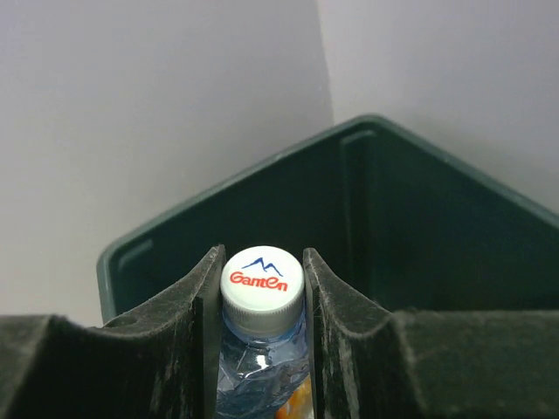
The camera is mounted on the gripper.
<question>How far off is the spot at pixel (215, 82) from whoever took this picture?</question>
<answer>Around 37.6cm.</answer>
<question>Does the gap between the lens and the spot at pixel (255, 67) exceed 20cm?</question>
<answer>Yes.</answer>
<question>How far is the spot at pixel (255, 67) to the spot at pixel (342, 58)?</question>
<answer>Around 10.6cm.</answer>
